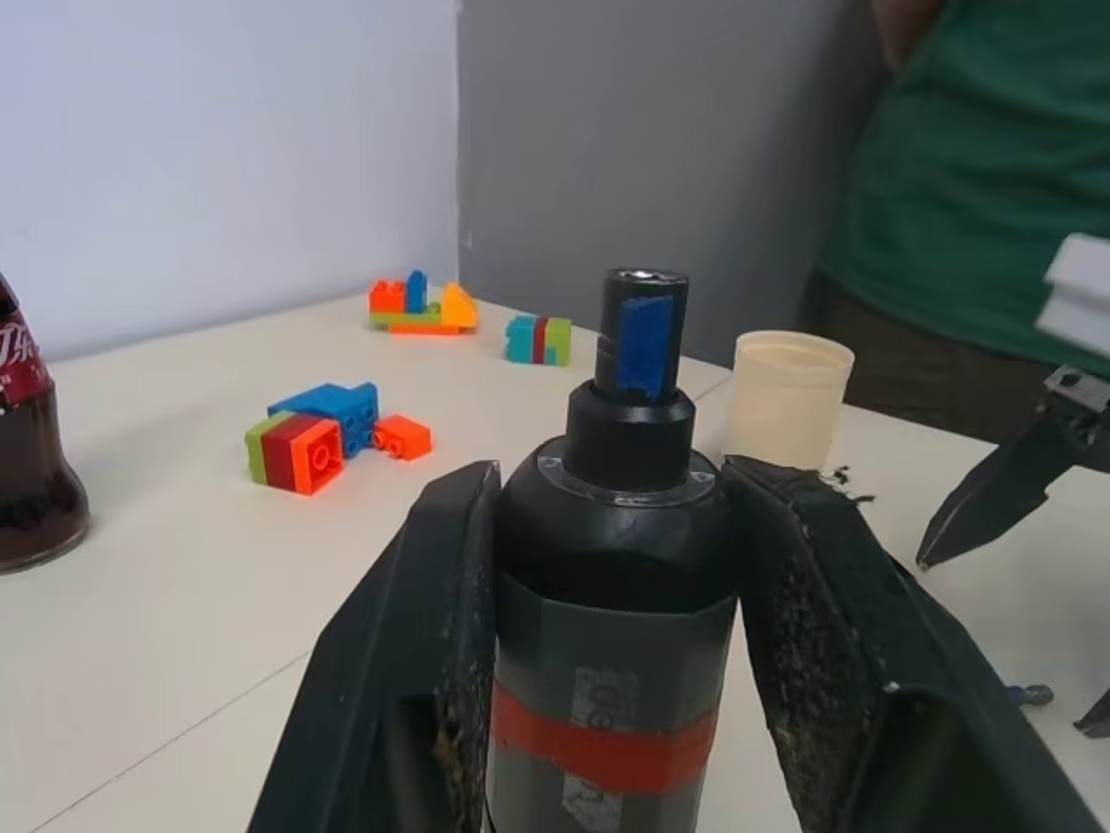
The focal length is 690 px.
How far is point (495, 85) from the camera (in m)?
0.803
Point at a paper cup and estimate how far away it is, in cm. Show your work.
Location: (776, 434)
Endpoints: (734, 387), (839, 410)
Apparent size = √((839 - 734)² + (410 - 387)²) = 107 px
Real size ≈ 5.8 cm
Depth = focal length × real size / apparent size = 690 × 5.8 / 107 = 37.4 cm
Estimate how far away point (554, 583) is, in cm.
8.3
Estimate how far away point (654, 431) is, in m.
0.084
